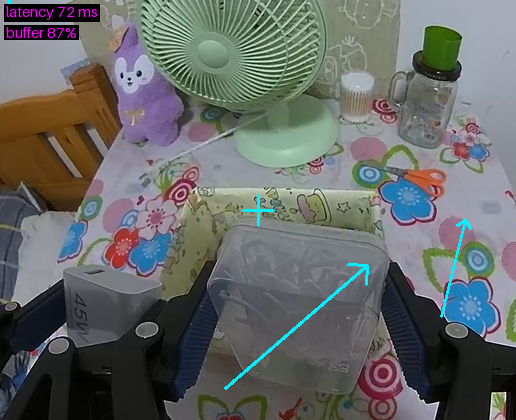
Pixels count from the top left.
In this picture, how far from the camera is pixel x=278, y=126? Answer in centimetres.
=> 47.9 cm
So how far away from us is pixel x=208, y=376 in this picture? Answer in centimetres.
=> 30.7 cm
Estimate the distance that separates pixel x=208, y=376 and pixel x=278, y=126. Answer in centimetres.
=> 36.6 cm
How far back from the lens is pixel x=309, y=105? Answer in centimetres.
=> 50.5 cm
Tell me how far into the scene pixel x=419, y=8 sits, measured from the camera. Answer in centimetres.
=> 37.8 cm
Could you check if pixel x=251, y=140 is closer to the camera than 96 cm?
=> Yes
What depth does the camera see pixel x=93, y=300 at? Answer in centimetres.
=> 11.7 cm
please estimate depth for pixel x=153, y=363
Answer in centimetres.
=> 7.2 cm
